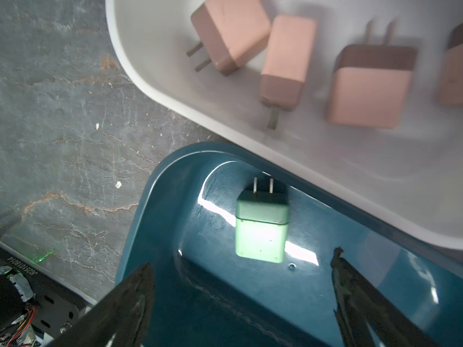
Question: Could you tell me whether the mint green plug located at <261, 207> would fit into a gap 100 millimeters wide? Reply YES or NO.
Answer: YES

